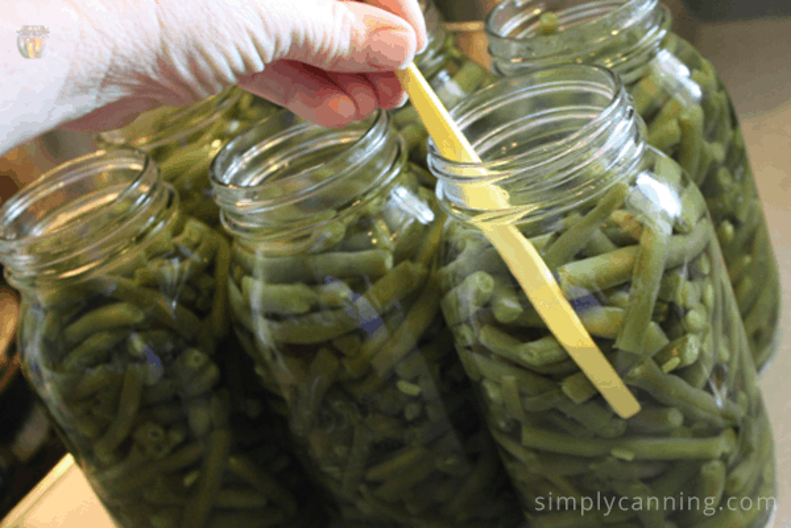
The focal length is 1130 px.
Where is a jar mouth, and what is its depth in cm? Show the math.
Pixel: (539, 139)
Edges: (439, 178), (632, 104)
Apparent span = sqrt((632 - 439)**2 + (178 - 104)**2) = 207 px
True span ~ 7.5 cm
Distance = focal length * true span / apparent span = 1130 * 7.5 / 207 = 40.9 cm
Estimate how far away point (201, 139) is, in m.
0.53
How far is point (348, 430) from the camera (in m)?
0.45
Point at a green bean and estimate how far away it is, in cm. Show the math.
Pixel: (633, 446)
Edges: (522, 441), (733, 446)
Apparent span = sqrt((733 - 522)**2 + (446 - 441)**2) = 211 px
True span ~ 7.5 cm
Distance = focal length * true span / apparent span = 1130 * 7.5 / 211 = 40.2 cm
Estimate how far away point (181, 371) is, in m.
0.46
